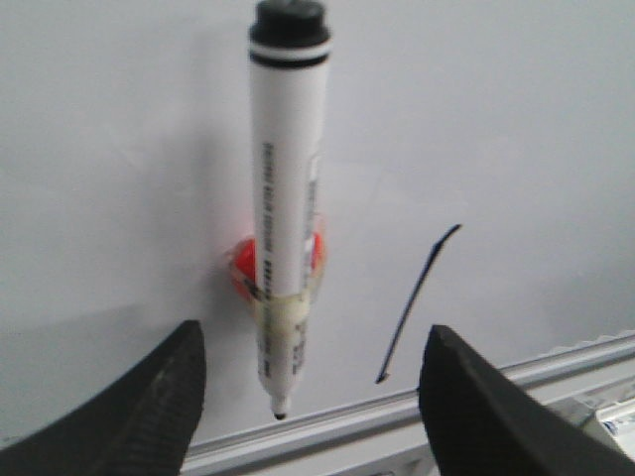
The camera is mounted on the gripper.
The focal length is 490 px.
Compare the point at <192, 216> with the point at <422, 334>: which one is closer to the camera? The point at <192, 216>
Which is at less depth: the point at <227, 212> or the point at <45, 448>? The point at <45, 448>
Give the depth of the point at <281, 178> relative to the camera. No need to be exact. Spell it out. Eleven centimetres
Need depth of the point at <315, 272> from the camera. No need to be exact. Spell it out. Sixteen centimetres
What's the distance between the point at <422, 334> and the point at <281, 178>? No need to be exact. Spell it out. Thirteen centimetres
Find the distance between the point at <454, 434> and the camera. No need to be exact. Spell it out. Nine centimetres
